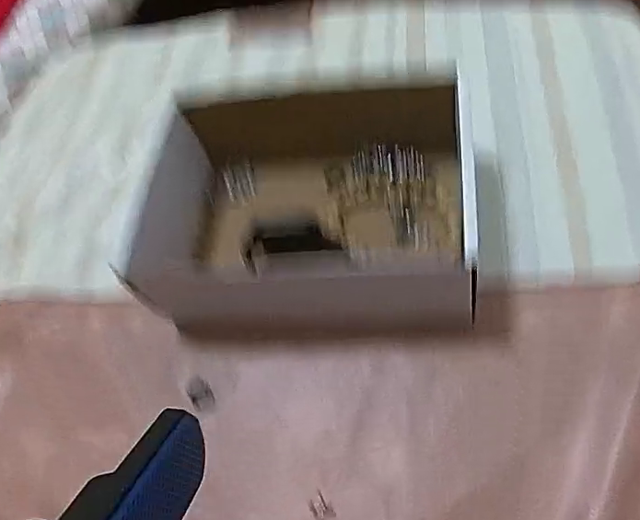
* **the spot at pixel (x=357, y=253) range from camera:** 33.1cm
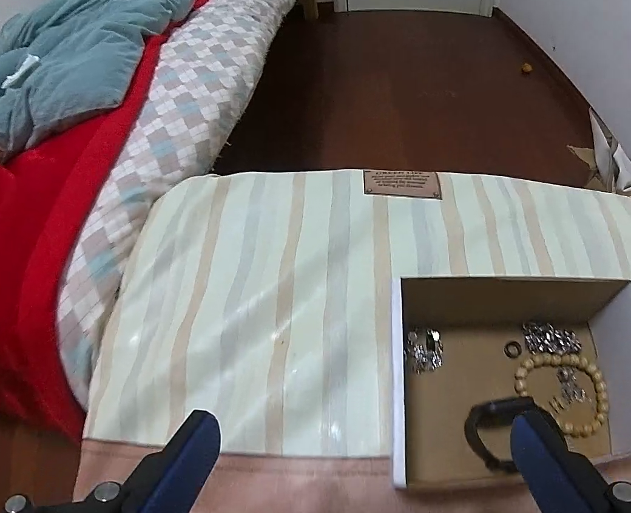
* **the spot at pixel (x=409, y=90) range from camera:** 125.3cm
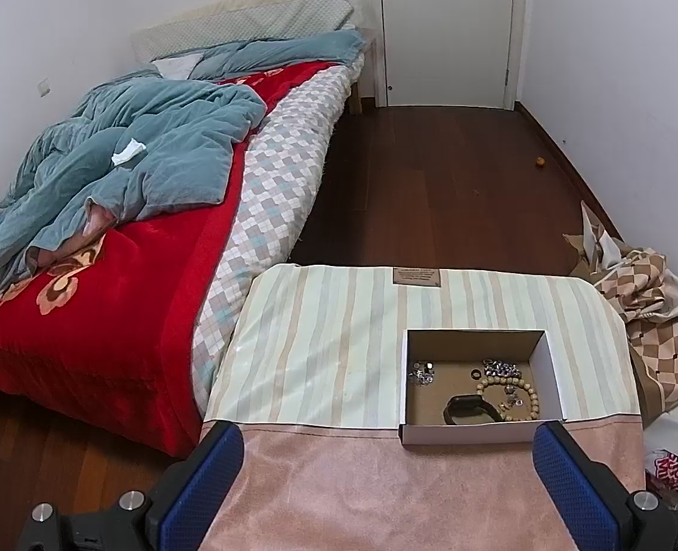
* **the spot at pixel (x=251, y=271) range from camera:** 61.6cm
